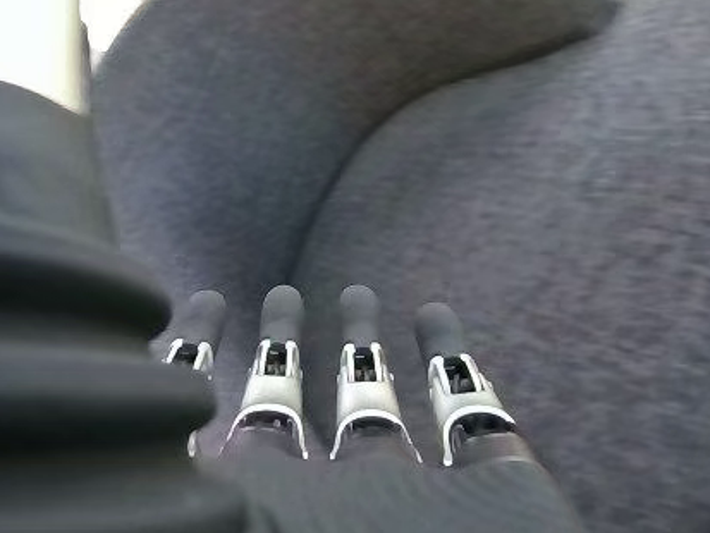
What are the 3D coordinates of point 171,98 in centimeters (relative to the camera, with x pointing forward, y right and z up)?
(74.5, -27.2, 24.4)

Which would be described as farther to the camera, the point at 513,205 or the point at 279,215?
the point at 279,215

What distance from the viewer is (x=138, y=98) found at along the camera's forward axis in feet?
2.414

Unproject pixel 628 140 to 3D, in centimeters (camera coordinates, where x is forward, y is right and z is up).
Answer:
(45.6, 21.8, 10.4)

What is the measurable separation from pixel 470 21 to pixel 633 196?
0.938 ft

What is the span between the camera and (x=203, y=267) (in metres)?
0.720

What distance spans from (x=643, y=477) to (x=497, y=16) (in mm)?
446

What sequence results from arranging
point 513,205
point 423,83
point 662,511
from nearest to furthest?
1. point 662,511
2. point 513,205
3. point 423,83

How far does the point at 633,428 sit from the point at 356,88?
54.5cm

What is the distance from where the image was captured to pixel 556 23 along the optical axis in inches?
21.72

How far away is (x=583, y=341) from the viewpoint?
41.2 cm

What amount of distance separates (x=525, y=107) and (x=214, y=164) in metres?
0.435

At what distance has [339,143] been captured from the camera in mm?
811

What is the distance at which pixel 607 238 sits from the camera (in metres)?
0.433

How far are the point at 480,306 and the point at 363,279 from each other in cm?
18.1

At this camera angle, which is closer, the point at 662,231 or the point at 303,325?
the point at 662,231

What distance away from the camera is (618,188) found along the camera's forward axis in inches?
17.51

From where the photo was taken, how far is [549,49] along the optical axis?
583 millimetres

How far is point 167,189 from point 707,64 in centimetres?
62.1

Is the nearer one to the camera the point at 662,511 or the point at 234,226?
the point at 662,511

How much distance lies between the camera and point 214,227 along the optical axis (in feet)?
2.492

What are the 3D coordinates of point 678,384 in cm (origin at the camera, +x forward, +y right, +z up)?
(37.0, 19.5, -6.9)

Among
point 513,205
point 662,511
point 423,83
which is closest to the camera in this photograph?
point 662,511
